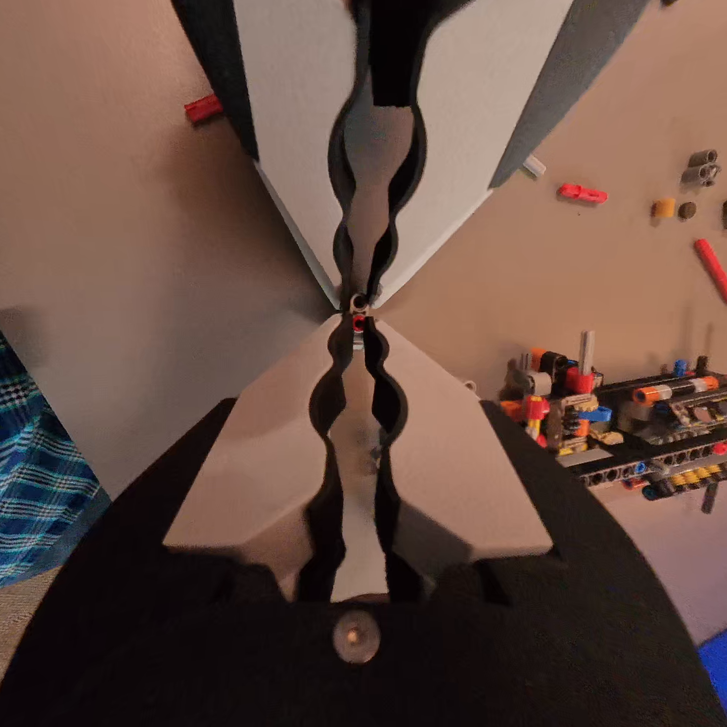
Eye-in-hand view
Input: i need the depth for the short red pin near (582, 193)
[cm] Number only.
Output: 17.5
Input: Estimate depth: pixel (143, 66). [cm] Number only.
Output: 12.5
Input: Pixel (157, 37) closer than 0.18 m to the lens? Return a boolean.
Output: True
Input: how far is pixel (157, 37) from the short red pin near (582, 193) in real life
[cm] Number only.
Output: 17.1
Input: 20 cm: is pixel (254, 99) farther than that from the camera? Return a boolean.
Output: False
